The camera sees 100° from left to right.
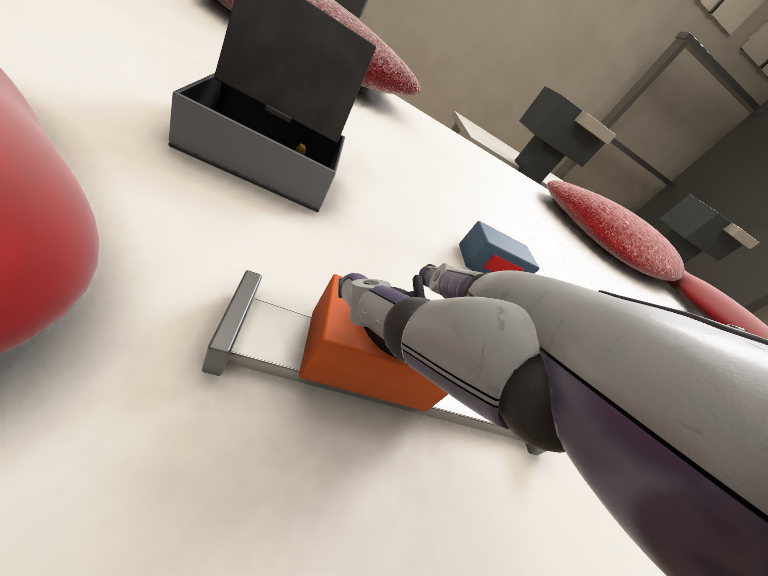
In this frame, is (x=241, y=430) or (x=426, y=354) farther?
(x=241, y=430)

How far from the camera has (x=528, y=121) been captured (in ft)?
6.761

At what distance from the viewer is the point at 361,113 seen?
75.0cm

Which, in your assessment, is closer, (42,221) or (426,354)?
(426,354)

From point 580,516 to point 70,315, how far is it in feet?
1.260

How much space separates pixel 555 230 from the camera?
0.906 m

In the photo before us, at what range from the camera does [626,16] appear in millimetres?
3009

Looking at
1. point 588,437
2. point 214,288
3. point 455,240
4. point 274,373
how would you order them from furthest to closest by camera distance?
point 455,240
point 214,288
point 274,373
point 588,437

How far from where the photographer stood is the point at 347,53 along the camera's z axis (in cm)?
35.6

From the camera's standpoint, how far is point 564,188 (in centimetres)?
104.4

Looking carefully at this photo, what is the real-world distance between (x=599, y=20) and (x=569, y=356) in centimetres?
437.4

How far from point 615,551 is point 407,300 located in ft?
0.985

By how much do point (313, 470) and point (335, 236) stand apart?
0.238 metres

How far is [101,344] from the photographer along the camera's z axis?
17.9 centimetres

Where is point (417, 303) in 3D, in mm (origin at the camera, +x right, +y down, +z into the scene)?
(12, 6, 115)

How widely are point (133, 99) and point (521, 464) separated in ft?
1.732

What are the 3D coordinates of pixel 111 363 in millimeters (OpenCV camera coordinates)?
(-148, 41, 175)

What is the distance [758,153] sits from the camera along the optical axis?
10.509 feet

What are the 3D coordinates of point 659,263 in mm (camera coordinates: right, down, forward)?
(824, -73, 962)

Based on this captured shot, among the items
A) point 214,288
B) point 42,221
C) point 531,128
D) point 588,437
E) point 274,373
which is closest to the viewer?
point 588,437

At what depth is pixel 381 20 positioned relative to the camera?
302.1 cm

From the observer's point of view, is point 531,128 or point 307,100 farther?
point 531,128

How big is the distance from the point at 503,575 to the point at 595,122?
2.303 m
